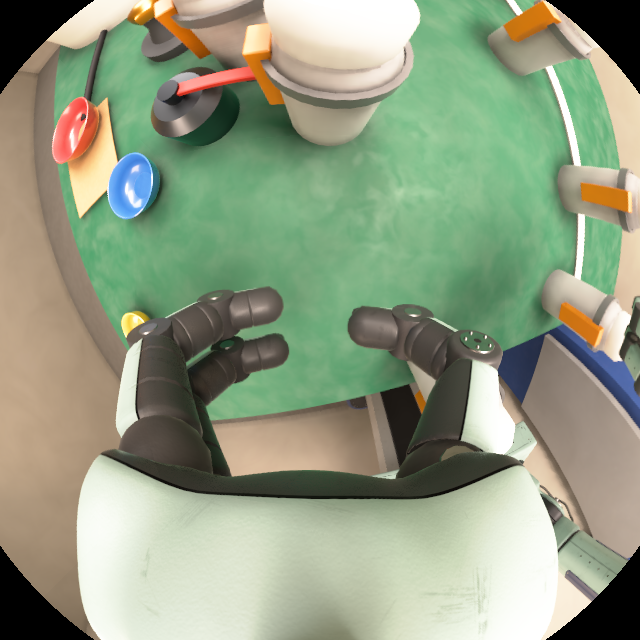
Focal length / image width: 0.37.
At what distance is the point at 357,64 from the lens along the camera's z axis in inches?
2.64

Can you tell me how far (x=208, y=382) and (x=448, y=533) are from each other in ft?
0.378

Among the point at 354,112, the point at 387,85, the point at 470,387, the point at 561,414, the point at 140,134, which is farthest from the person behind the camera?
the point at 561,414

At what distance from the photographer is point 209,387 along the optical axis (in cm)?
10.7

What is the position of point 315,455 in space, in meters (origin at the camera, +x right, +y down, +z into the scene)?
(-0.026, 0.794, 1.228)

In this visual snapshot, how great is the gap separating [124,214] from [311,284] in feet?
0.916

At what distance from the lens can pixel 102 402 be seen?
4.018 feet

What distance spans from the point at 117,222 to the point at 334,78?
0.361 meters

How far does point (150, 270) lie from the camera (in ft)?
0.941

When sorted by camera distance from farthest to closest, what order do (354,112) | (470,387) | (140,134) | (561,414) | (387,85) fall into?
1. (561,414)
2. (140,134)
3. (354,112)
4. (387,85)
5. (470,387)

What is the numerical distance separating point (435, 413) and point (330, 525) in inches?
2.14

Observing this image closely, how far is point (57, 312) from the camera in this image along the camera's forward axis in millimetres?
963

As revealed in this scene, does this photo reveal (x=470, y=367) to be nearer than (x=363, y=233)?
Yes

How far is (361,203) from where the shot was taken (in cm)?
25.5

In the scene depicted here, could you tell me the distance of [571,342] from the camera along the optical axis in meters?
0.553

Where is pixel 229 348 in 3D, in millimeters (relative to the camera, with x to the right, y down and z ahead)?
(-51, 16, 126)

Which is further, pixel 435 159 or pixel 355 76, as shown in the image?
pixel 435 159

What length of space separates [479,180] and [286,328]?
1.141 ft

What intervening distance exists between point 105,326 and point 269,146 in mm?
1837

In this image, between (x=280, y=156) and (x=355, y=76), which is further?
(x=280, y=156)

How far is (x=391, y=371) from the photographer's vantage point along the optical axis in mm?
374

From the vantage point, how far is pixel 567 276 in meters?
0.251

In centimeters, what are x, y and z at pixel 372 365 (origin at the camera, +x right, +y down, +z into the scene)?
(8.4, 7.3, 36.7)
